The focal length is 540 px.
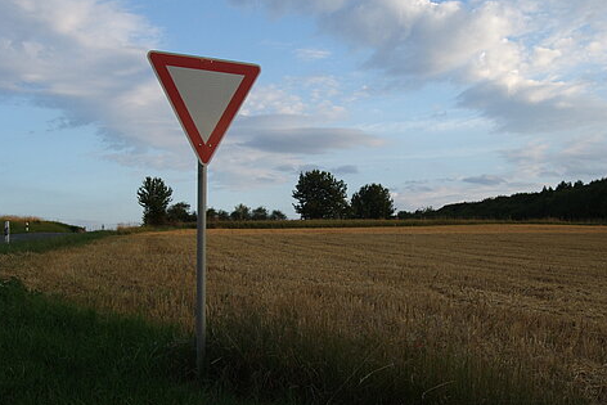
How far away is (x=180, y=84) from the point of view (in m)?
4.86

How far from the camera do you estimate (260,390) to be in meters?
4.60

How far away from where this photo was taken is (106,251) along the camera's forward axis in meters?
23.4

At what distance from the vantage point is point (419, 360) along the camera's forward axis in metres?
4.32

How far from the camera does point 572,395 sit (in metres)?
4.17

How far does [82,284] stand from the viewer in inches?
460

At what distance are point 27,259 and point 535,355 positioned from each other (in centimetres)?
1625

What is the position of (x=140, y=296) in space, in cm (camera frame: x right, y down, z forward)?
(-294, 170, 986)

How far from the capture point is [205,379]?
4811 mm

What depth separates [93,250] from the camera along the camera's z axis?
24.0m

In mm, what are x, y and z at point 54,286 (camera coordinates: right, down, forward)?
(-5234, 1758, 11520)

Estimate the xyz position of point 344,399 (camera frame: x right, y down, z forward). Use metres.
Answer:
(0.32, 1.55, 4.26)

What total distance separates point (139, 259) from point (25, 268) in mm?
4689

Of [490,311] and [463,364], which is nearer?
[463,364]

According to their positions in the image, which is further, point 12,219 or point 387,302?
point 12,219

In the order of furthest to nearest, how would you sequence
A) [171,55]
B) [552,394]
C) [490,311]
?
[490,311], [171,55], [552,394]

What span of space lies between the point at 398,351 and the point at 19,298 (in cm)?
658

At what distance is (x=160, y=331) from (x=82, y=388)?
193 cm

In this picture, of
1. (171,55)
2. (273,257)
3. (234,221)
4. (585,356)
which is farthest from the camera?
(234,221)

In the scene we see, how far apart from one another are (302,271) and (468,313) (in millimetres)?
7416

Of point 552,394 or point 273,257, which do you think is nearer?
point 552,394

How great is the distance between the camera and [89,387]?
4534 mm

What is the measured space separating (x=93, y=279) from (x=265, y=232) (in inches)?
1723
